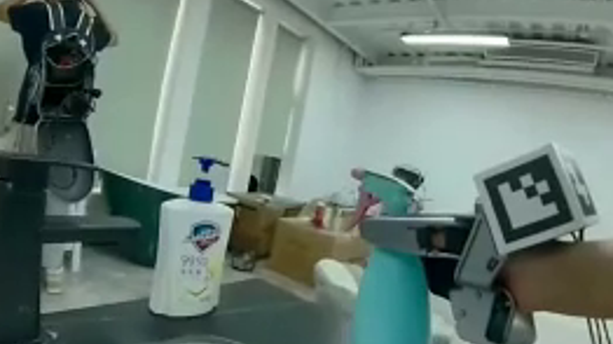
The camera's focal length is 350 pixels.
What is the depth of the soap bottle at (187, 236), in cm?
42.5
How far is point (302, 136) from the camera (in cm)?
445.9
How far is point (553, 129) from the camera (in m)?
3.482
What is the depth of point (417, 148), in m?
4.575
